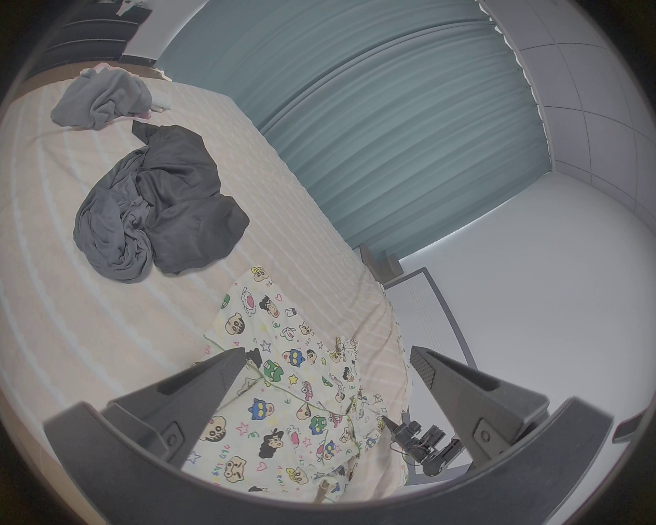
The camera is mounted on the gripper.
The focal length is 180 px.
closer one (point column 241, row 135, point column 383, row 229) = point column 241, row 135
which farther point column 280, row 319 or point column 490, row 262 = point column 490, row 262
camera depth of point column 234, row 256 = 0.407 metres
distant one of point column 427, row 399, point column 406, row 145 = point column 406, row 145
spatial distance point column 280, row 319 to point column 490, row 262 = 1.518 metres
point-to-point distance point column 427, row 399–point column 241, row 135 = 1.702 metres
